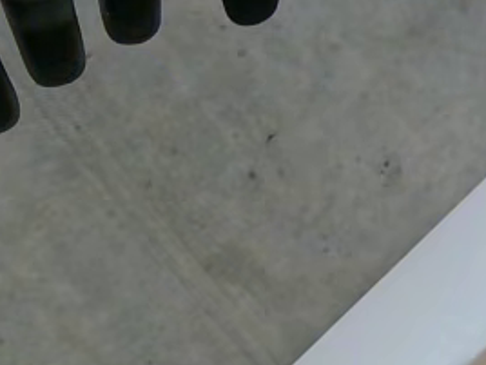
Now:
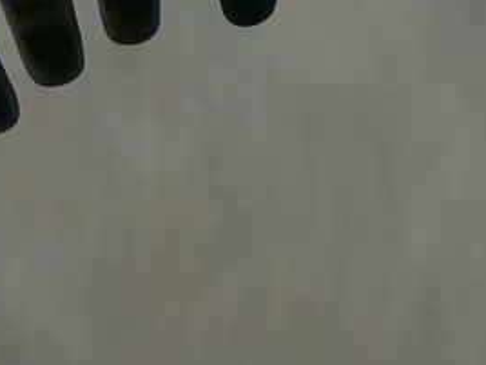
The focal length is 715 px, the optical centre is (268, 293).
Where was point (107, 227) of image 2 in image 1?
out of view
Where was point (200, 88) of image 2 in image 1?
out of view
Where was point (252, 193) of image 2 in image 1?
out of view
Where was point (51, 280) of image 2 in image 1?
out of view
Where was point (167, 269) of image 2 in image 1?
out of view
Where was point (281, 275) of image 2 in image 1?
out of view
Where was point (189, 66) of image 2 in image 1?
out of view
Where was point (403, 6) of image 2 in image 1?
out of view
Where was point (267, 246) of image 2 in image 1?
out of view
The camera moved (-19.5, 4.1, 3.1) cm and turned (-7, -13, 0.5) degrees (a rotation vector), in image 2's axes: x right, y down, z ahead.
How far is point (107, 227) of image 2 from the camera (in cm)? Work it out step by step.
Same point in image 1: out of view, so can't triangulate
Estimated depth: about 54.8 cm
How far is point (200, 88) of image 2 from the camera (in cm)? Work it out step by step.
Same point in image 1: out of view, so can't triangulate
Estimated depth: about 54.5 cm
